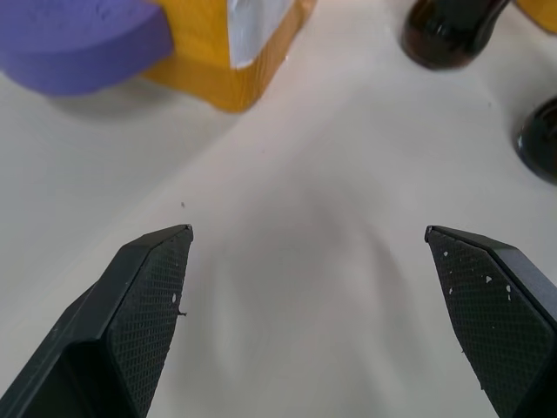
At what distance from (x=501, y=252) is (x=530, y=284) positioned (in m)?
0.011

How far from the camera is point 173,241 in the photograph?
0.089 metres

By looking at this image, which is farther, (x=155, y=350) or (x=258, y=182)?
(x=258, y=182)

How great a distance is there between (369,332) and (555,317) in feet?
0.306

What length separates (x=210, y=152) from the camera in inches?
7.14

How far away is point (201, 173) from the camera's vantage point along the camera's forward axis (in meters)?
0.176

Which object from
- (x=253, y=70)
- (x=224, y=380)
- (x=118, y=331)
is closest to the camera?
(x=118, y=331)

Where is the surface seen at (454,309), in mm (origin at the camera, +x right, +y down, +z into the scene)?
(45, 25, 87)

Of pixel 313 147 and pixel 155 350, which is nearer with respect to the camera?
pixel 155 350

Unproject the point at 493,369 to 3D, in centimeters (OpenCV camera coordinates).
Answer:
(4.5, 3.3, 7.0)

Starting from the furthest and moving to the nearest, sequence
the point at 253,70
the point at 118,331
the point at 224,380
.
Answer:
1. the point at 253,70
2. the point at 224,380
3. the point at 118,331

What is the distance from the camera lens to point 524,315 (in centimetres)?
6.3

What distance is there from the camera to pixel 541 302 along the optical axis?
0.061 m

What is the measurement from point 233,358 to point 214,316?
1.9 cm

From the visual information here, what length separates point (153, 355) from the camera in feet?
0.235

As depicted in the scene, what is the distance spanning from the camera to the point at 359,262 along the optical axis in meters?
0.160

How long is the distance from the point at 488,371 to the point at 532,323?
0.017 m

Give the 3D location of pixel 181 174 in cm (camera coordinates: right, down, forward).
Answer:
(-5.0, -1.8, 17.5)

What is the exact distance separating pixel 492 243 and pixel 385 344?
0.263ft

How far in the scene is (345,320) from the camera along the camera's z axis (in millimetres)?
149

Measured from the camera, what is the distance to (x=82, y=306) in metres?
0.062

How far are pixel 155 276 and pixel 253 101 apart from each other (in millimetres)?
150

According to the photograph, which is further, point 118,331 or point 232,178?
point 232,178
